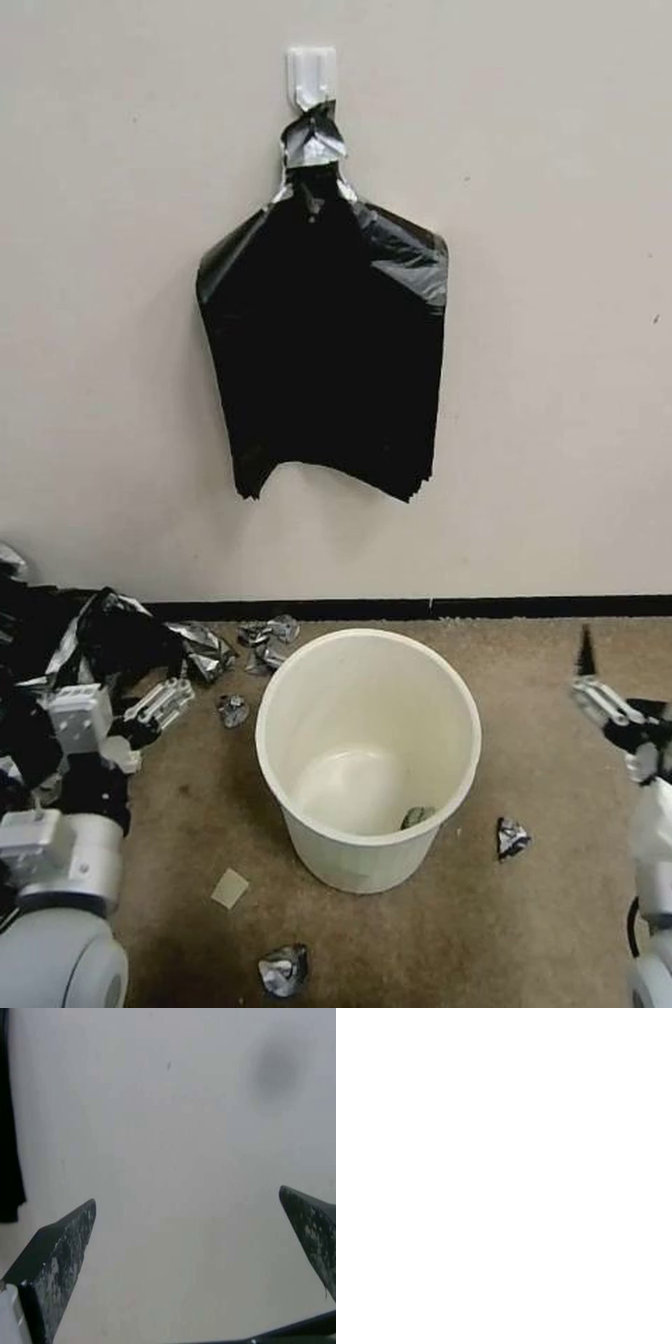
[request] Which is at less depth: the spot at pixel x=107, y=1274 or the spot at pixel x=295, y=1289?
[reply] The spot at pixel x=107, y=1274
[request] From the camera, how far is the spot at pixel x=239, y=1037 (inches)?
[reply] About 18.7 inches
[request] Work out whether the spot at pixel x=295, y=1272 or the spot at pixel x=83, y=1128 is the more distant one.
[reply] The spot at pixel x=295, y=1272
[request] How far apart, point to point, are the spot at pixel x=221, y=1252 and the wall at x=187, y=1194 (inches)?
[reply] About 5.3 inches
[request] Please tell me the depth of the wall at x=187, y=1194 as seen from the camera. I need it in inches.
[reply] About 19.5 inches
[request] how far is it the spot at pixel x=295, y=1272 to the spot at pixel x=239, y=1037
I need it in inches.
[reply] About 17.8 inches
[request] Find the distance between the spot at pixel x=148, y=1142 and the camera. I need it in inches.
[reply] About 18.3 inches
